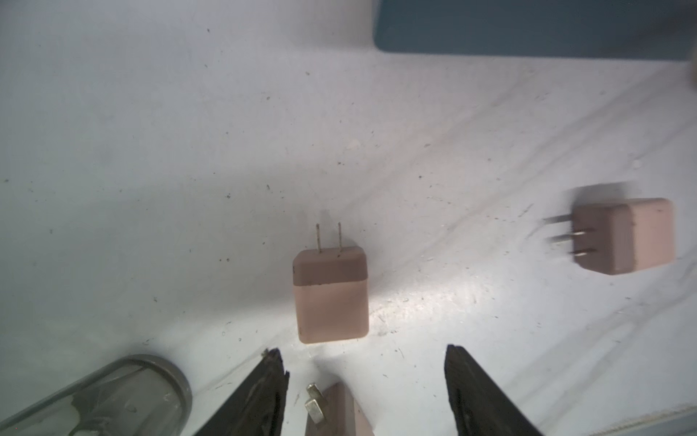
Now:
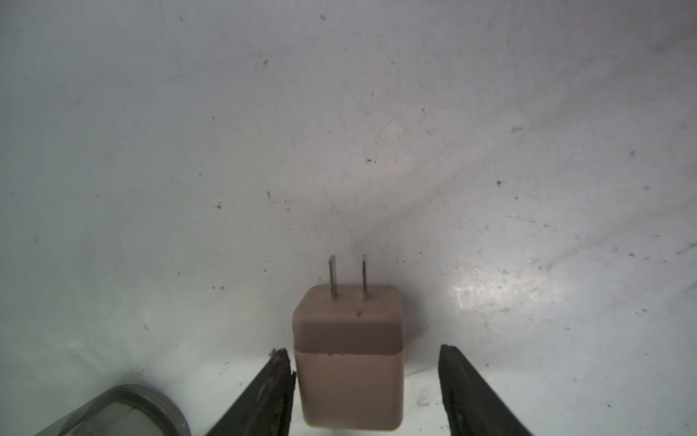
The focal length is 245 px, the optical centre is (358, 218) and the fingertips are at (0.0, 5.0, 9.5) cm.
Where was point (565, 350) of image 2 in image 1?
[467, 282]
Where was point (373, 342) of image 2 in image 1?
[347, 274]
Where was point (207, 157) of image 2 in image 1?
[220, 161]
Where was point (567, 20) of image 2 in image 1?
[448, 87]
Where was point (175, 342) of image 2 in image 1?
[182, 310]
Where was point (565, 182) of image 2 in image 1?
[457, 176]
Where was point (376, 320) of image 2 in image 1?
[351, 257]
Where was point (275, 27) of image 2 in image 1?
[275, 76]
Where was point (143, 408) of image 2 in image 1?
[152, 367]
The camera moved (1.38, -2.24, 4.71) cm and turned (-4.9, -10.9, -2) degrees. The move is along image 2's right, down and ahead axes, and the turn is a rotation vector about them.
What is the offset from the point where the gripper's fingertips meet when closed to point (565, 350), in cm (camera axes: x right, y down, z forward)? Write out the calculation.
In image 1: (467, 282)
Lens distortion: small
Corrected for the turn = (467, 282) rotated by (4.9, 10.9, 2) degrees = (523, 271)
Shift in y = 271 - 350 = -79 px
Pixels from centre = 271 - 218 = 53 px
Depth = (focal length × move down - pixels from centre × move ahead) / shift = (245 × (-2.24) - 53 × 4.71) / (-79) = (-548.8 - 249.63) / (-79) = -798.43 / (-79) = 10.1 cm
Right of the camera ≈ 8.5 cm
Down from the camera ≈ 5.1 cm
From the fingertips = (right, down, depth) - fingertips = (8.5, 5.1, 10.1) - (0.0, 5.0, 9.5) = (8.5, 0.1, 0.6) cm
Would closing now pinch that exact spot? no
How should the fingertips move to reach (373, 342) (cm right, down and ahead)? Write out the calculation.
In image 1: (347, 274)
Lens distortion: small
Corrected for the turn = (347, 274) rotated by (4.9, 10.9, 2) degrees = (392, 253)
Shift in y = 253 - 342 = -89 px
Pixels from centre = 253 - 218 = 35 px
Depth = (focal length × move down - pixels from centre × move ahead) / shift = (245 × (-2.24) - 35 × 4.71) / (-89) = (-548.8 - 164.85) / (-89) = -713.65 / (-89) = 8.0 cm
Right of the camera ≈ 0.5 cm
Down from the camera ≈ 3.8 cm
From the fingertips = (right, down, depth) - fingertips = (0.5, 3.8, 8.0) - (0.0, 5.0, 9.5) = (0.5, -1.2, -1.5) cm
Would closing now pinch that exact spot? maybe
